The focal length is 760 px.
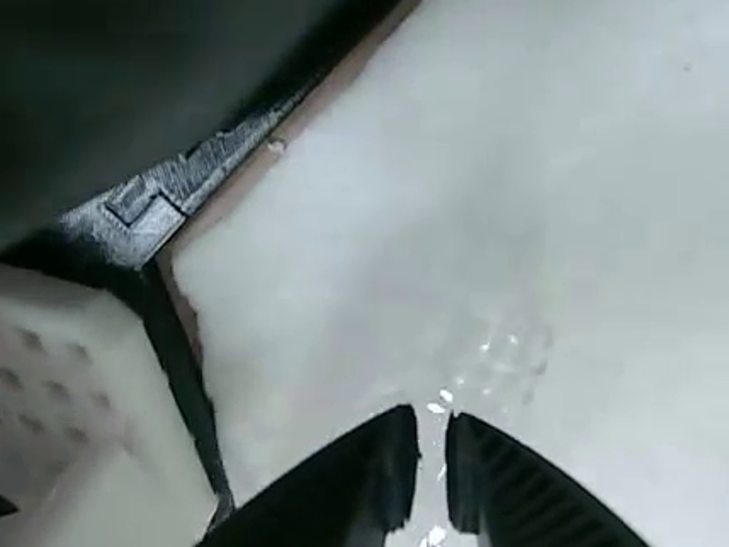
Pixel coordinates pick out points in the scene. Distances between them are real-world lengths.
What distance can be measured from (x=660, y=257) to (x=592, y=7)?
0.162ft

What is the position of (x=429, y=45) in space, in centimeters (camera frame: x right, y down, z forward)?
(1.2, -4.1, 13.8)

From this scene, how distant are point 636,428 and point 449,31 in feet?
0.31

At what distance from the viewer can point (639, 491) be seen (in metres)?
0.17

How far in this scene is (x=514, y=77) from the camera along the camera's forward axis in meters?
0.14

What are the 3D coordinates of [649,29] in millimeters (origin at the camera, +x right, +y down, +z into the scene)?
(49, -42, 130)

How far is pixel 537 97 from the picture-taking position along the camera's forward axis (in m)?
0.14

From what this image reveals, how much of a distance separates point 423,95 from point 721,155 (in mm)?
56

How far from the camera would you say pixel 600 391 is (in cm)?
16.2

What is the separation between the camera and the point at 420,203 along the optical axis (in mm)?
151

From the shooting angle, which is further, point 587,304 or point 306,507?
point 587,304

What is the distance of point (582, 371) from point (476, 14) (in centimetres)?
7.7

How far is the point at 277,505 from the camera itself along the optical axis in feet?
0.35

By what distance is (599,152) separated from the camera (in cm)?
14.0

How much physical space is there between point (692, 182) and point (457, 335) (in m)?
0.06

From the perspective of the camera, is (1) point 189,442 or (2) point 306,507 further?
(1) point 189,442

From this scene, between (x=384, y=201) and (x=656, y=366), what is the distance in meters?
0.07

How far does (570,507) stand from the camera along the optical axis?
0.10 meters

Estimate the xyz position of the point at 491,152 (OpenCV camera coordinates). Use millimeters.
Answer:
(24, -23, 144)

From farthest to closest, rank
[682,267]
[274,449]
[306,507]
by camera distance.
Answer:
[274,449] → [682,267] → [306,507]

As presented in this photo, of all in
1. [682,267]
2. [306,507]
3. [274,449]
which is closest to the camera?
[306,507]

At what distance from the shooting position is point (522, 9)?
132mm

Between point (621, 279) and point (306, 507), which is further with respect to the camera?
point (621, 279)
